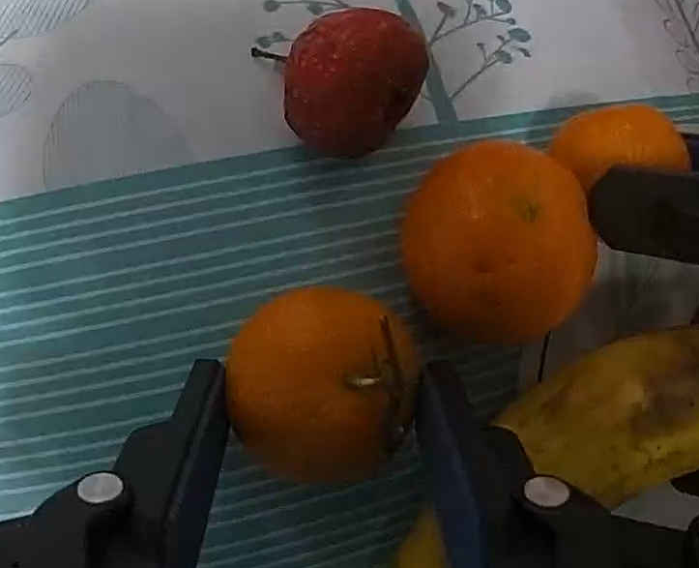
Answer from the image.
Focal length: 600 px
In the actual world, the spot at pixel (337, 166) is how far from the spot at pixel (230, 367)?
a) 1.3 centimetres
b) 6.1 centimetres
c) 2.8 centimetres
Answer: b) 6.1 centimetres
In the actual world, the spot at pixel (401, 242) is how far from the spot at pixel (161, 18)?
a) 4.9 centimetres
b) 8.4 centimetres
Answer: b) 8.4 centimetres
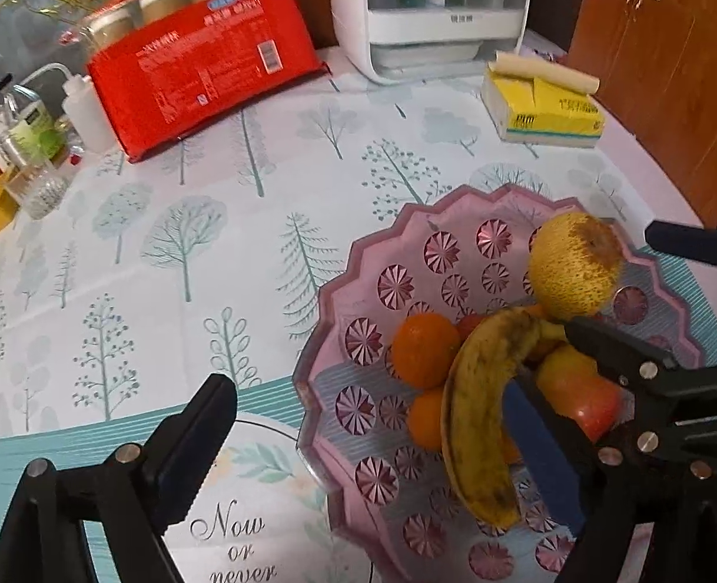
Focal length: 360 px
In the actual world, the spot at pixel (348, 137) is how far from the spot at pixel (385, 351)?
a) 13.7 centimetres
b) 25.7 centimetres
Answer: b) 25.7 centimetres
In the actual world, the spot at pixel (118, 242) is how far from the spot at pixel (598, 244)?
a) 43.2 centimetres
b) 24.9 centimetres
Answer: a) 43.2 centimetres
